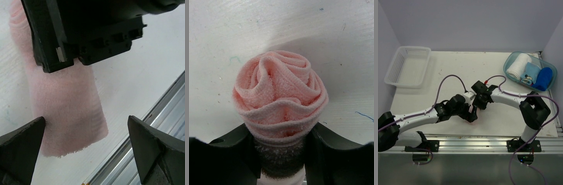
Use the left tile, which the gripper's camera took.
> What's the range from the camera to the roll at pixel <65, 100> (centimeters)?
15.8
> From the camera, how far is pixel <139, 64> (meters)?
0.261
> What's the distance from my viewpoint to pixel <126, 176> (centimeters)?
25.7
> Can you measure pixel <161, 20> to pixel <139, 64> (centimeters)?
9.9
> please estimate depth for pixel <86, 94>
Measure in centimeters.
16.3
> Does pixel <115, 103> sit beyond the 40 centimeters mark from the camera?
No
